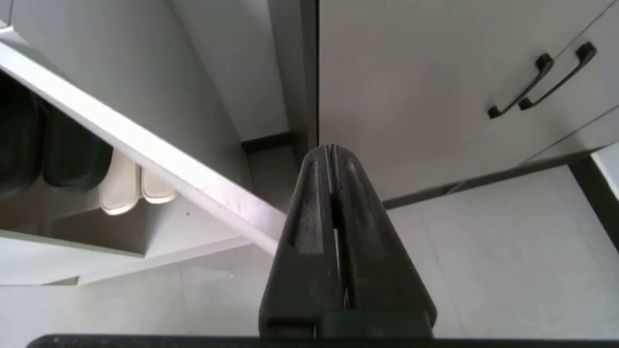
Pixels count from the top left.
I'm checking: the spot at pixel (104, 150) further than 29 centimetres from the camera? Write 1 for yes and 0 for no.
1
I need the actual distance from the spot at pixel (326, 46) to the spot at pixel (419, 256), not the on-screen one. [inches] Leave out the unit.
33.8
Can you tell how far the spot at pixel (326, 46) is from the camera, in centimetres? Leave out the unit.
26.2
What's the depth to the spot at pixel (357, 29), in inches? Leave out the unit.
9.9
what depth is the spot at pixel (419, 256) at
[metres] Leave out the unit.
0.967
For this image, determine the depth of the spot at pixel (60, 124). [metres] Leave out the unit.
0.403
